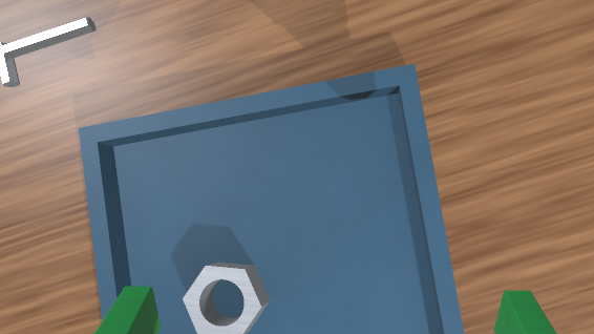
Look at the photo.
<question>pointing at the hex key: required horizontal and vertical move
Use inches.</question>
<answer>Slide 4.8 in to the left and 1.4 in up.</answer>
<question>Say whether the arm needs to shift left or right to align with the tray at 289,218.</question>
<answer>From what I can see, left.</answer>
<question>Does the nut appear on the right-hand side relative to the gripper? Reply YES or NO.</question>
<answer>NO</answer>
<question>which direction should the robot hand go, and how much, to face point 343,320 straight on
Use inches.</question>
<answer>Slide 0.2 in to the right and 2.1 in down.</answer>
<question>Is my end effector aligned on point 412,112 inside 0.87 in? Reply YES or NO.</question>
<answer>NO</answer>
